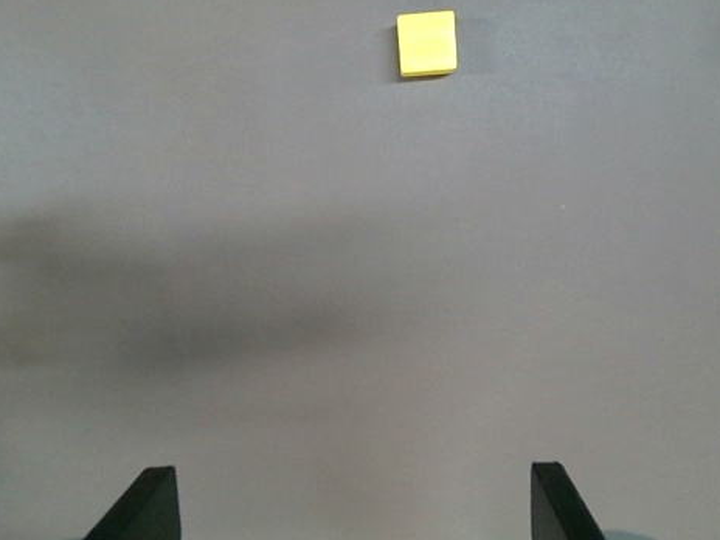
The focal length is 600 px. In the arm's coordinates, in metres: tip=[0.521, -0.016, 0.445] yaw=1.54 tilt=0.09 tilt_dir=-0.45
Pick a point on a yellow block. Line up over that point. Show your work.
Yellow block: at (427, 36)
Spot straight below the gripper: (395, 229)
Offset right in the picture ≈ 0.031 m
Offset up in the picture ≈ 0.174 m
Picture right, in the arm's axes = (cos(yaw), sin(yaw)) = (cos(1.54), sin(1.54)) = (0.031, 1.000)
Picture up, in the arm's axes = (-sin(yaw), cos(yaw)) = (-1.000, 0.031)
Move = offset right · picture right + offset up · picture up = 0.031 · (0.031, 1.000) + 0.174 · (-1.000, 0.031) = (-0.173, 0.036) m
New position = tip + move = (0.521, -0.016) + (-0.173, 0.036) = (0.348, 0.020) m
Distance to move = √((-0.173)² + 0.036²) = 0.177 m
Lined up before the move (within 0.02 m)? 0.177 ≥ 0.02, so no
